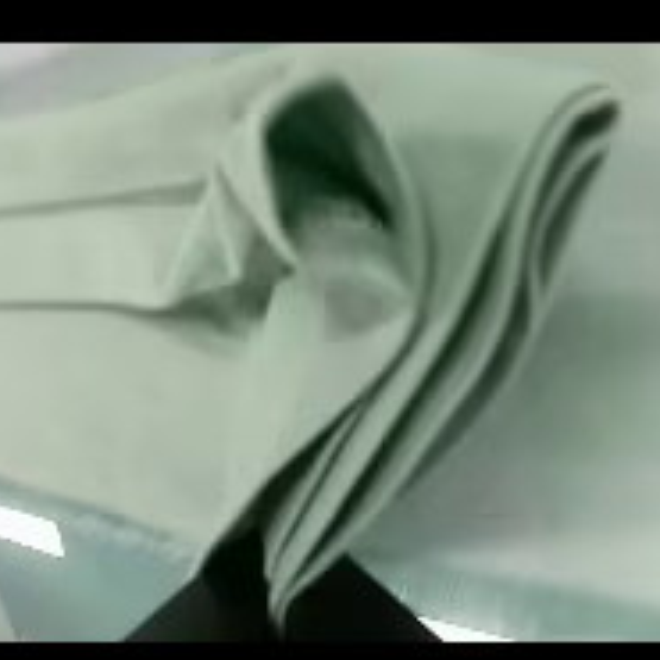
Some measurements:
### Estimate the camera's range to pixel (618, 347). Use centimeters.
19.3 cm

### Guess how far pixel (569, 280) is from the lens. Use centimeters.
19.6 cm

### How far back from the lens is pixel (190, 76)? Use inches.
9.8 in

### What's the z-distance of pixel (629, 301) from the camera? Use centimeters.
18.8 cm

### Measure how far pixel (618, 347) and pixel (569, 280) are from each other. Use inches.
0.8 in

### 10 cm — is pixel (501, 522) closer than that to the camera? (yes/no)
No

